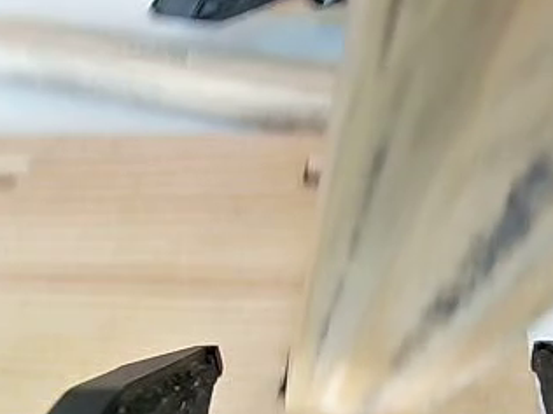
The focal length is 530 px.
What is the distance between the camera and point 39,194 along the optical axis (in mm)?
209

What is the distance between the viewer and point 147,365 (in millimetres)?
87

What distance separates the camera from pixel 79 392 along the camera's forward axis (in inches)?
2.98

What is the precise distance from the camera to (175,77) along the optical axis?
0.952 feet

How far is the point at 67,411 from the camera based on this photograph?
7.1cm

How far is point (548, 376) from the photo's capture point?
81 millimetres

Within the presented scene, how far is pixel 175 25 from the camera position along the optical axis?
33.3 centimetres
